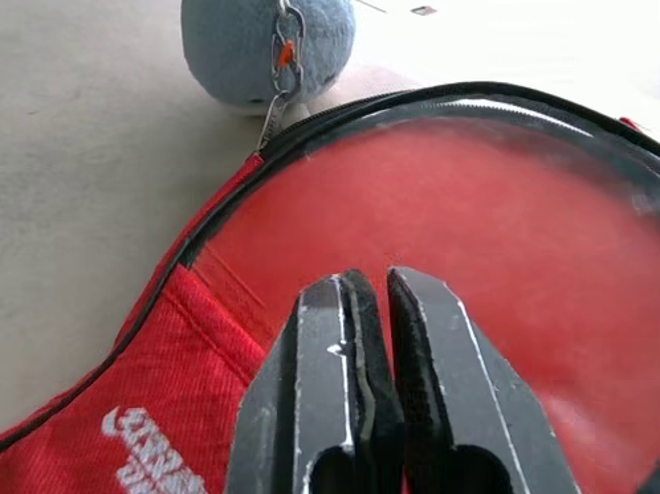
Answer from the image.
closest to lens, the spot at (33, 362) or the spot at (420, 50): The spot at (33, 362).
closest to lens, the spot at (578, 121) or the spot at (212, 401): The spot at (212, 401).
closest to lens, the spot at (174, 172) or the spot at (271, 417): The spot at (271, 417).
